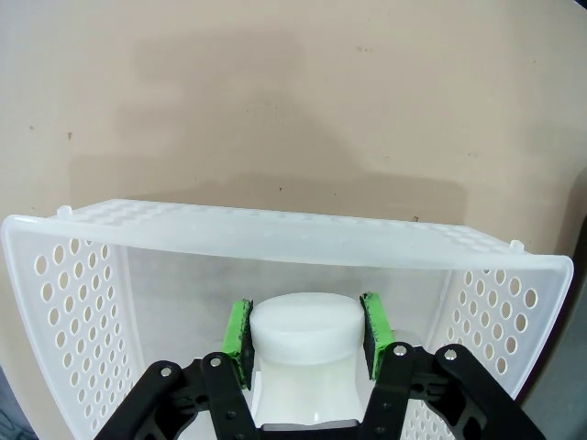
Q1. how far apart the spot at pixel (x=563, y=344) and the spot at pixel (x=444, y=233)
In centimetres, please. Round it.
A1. 19 cm

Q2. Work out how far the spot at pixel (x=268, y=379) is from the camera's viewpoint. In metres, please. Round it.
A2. 0.13 m

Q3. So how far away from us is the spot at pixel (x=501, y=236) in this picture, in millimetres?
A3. 167 mm

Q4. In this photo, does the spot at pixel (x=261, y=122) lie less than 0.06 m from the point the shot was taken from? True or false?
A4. false

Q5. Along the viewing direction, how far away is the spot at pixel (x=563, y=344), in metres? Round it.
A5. 0.19 m

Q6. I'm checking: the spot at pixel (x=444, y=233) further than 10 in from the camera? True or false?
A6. false

